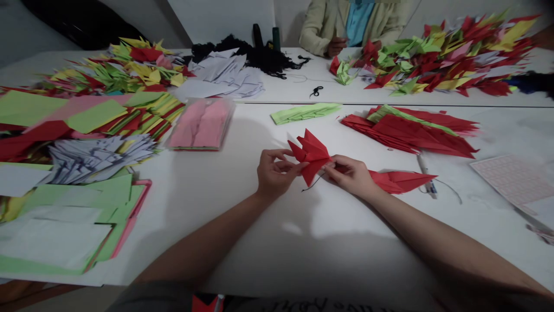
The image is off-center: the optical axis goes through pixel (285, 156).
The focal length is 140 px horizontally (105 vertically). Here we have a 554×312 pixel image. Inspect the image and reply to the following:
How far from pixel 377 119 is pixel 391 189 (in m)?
0.240

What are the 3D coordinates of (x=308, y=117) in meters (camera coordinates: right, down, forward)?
(0.070, -0.159, 0.424)

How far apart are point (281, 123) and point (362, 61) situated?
20.94 inches

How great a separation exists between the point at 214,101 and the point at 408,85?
0.621 meters

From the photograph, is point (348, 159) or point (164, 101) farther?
point (164, 101)

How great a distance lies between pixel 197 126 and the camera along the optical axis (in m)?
0.372

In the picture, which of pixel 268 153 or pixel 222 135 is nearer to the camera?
pixel 268 153

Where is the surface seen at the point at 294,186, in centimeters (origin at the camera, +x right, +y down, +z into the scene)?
(2.0, 9.5, 31.8)

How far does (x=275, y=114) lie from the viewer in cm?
42.9

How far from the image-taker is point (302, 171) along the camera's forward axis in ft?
0.776

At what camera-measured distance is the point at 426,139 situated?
32.8cm

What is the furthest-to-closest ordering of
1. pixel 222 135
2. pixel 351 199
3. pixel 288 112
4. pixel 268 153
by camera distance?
pixel 288 112
pixel 222 135
pixel 351 199
pixel 268 153

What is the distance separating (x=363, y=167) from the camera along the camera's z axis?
0.804ft

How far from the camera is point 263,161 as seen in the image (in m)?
0.235

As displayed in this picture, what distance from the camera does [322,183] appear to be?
1.048 feet

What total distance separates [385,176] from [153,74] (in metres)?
0.831

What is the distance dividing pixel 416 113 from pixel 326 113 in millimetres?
236

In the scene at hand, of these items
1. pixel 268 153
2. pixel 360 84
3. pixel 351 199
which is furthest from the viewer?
pixel 360 84

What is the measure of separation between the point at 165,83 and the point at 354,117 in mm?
686

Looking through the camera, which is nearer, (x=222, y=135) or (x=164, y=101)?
(x=222, y=135)

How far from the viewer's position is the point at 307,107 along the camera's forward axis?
42.4 cm

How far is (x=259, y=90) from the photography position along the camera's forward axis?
493 millimetres

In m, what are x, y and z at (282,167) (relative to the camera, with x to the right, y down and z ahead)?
(-0.007, 0.031, 0.270)
